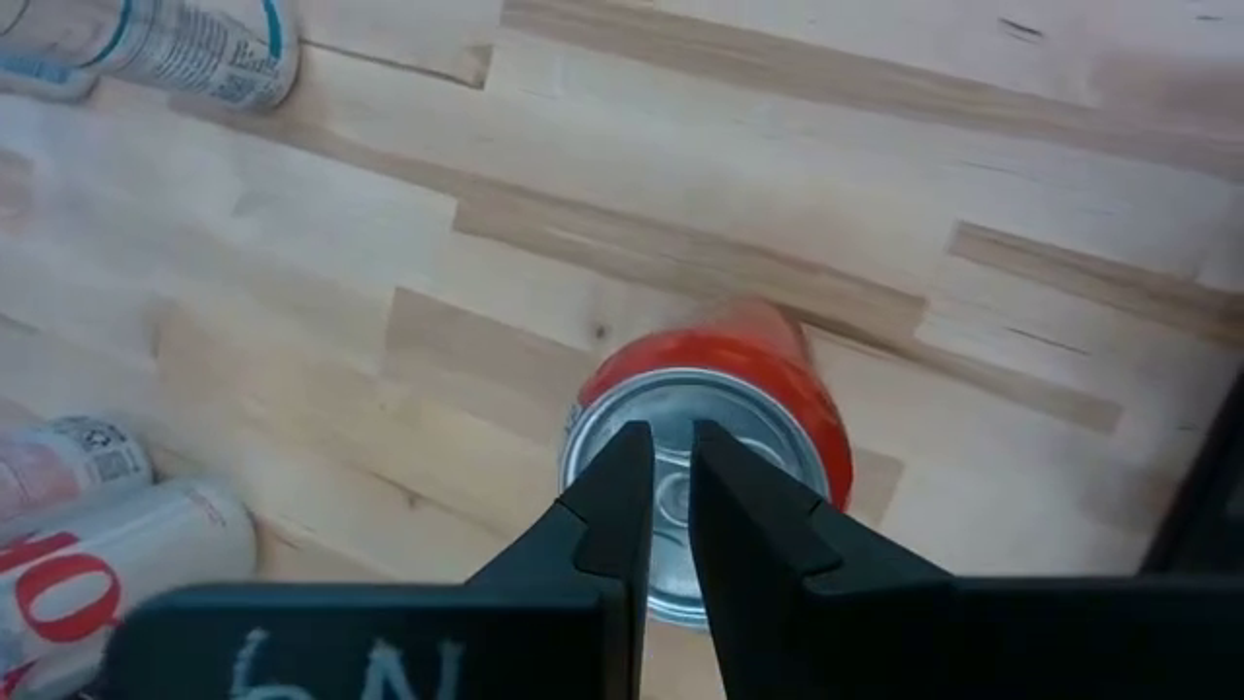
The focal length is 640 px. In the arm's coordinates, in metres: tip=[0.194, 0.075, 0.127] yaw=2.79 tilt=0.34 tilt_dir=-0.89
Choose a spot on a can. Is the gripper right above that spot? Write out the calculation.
Can: at (720, 370)
Where the gripper would land: (754, 333)
Error right in the image ≈ 0.004 m
Error up in the image ≈ 0.012 m, ignoring height (the point only appears below the landing spot because of the viewpoint)
Image right, in the arm's axes = (cos(yaw), sin(yaw)) = (cos(2.79), sin(2.79)) = (-0.939, 0.344)
Image up, in the arm's axes = (-sin(yaw), cos(yaw)) = (-0.344, -0.939)
Move = error right * image right + error up * image up = 0.004 * (-0.939, 0.344) + 0.012 * (-0.344, -0.939) = (-0.008, -0.010) m
New position = tip + move = (0.194, 0.075) + (-0.008, -0.010) = (0.186, 0.065) m
Length of the move = sqrt((-0.008)^2 + (-0.010)^2) = 0.013 m
Lined up (within 0.02 m)? 0.013 < 0.02, so yes
